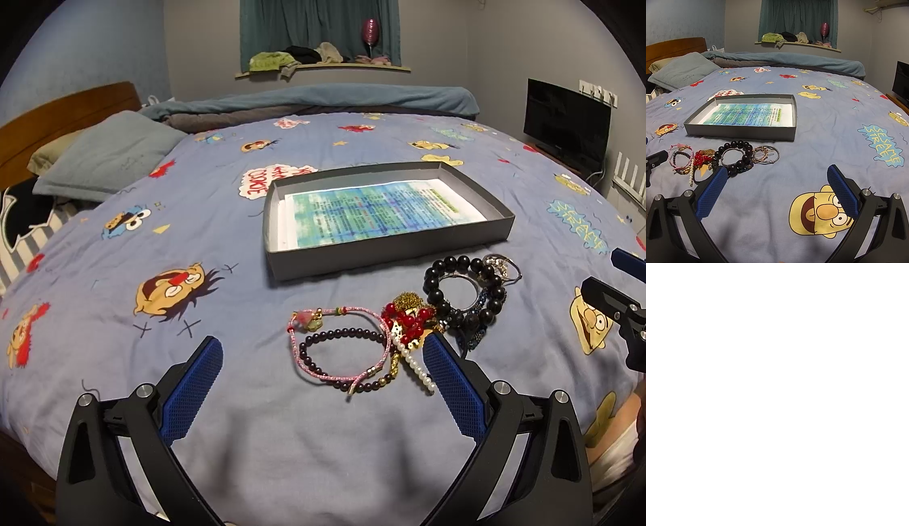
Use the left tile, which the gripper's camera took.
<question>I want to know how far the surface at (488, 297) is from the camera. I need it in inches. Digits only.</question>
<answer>7.6</answer>
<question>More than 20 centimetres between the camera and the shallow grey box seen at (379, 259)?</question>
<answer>yep</answer>
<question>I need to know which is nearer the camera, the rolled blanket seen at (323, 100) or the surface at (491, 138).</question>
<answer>surface at (491, 138)</answer>
